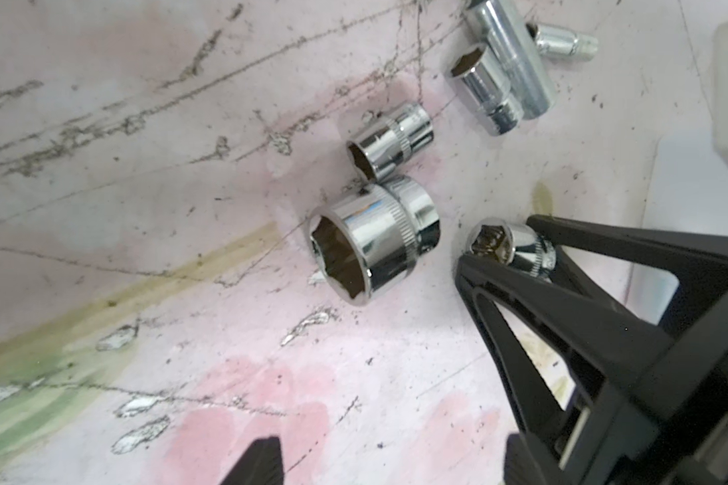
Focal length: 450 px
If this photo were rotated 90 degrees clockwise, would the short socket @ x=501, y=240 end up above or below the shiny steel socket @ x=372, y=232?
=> below
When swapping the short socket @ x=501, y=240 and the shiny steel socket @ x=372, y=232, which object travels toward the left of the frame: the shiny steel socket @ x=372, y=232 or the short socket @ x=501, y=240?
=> the short socket
